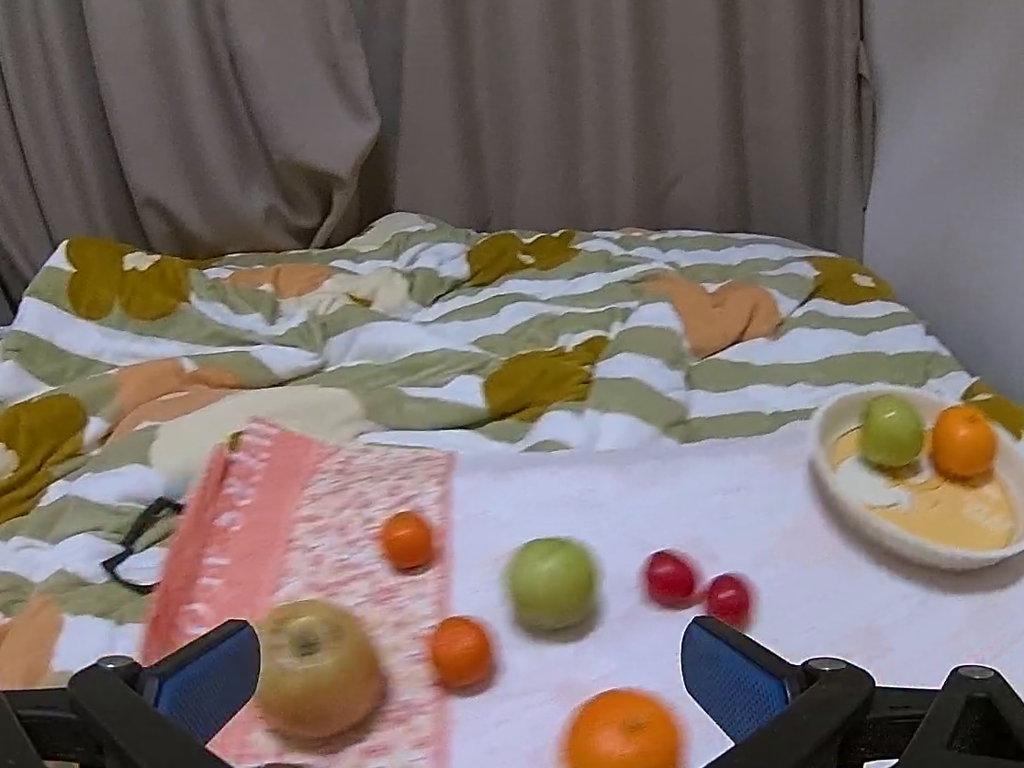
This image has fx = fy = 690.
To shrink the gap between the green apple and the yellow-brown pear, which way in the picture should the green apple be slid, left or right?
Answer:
left
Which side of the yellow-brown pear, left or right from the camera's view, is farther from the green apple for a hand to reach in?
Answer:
left
